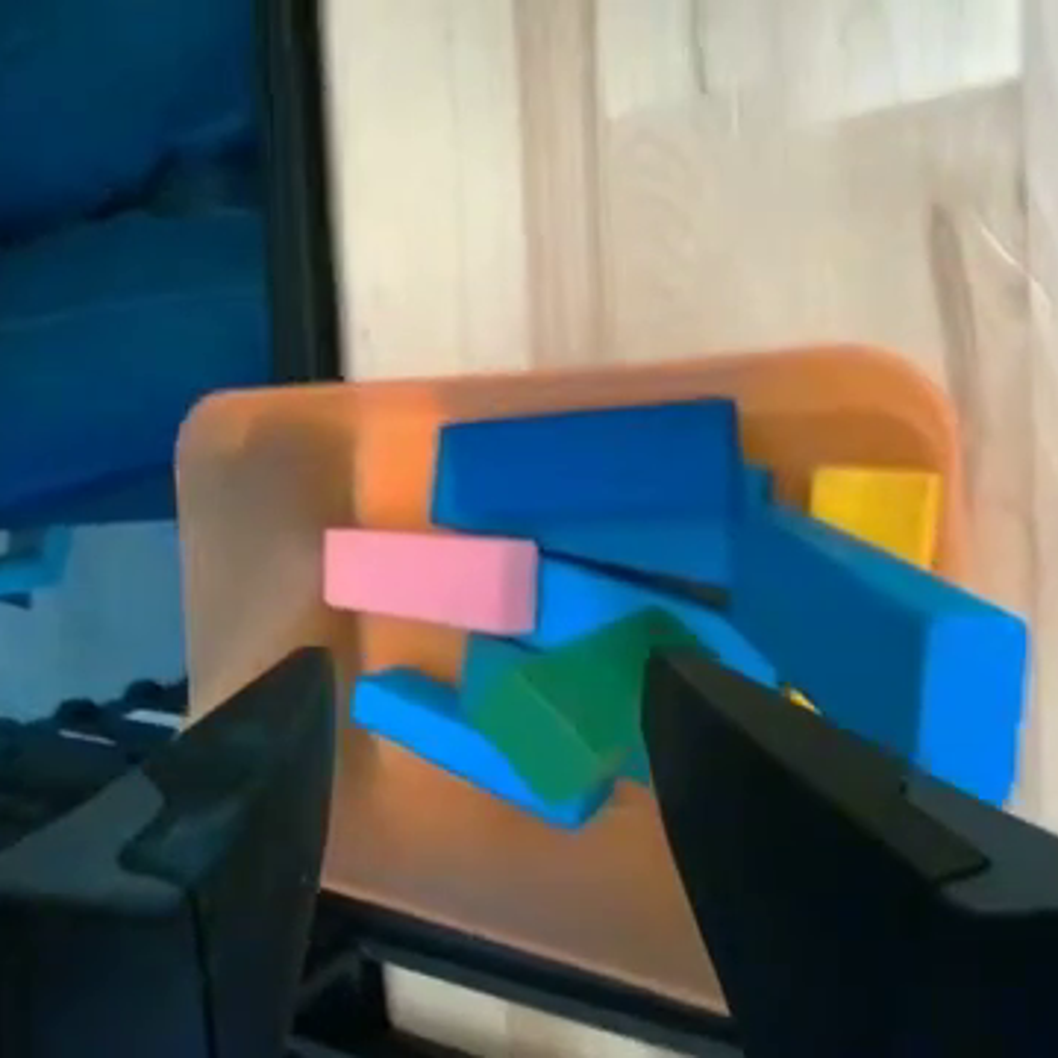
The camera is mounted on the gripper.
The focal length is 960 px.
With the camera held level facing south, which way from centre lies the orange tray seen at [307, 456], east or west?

east

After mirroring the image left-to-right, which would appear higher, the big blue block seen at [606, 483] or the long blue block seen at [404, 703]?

the big blue block

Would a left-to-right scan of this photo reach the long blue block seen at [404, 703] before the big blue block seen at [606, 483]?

yes

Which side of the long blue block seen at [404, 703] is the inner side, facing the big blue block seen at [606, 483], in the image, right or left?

right

